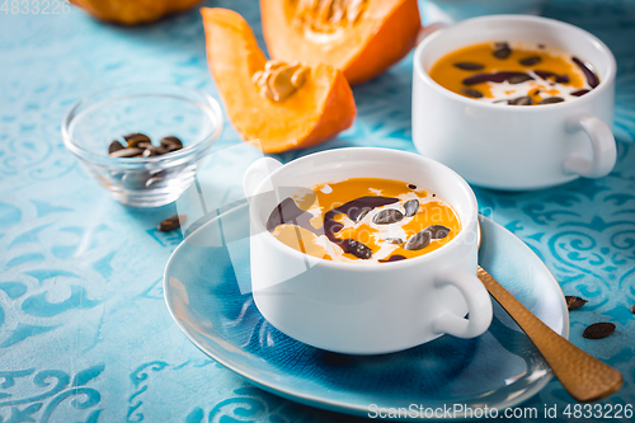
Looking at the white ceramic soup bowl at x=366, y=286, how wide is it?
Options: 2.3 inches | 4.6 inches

4.6 inches

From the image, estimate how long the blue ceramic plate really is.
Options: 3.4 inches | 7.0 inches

7.0 inches

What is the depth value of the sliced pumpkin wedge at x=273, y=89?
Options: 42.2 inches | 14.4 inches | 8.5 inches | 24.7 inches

24.7 inches

